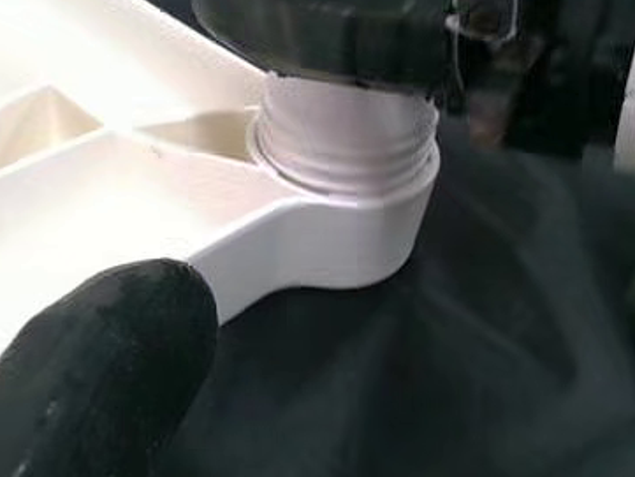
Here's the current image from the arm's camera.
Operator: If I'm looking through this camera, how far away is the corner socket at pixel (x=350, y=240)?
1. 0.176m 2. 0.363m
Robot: 1. 0.176m
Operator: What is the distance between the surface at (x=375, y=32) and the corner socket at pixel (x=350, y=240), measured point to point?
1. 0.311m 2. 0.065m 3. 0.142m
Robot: 2. 0.065m
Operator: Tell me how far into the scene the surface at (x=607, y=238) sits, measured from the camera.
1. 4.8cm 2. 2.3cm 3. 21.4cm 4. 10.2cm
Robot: 3. 21.4cm
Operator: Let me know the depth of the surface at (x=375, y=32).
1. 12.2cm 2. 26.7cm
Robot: 1. 12.2cm
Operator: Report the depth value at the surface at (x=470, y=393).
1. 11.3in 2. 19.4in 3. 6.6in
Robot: 3. 6.6in
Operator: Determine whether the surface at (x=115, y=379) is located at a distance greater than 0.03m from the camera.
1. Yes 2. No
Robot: 1. Yes
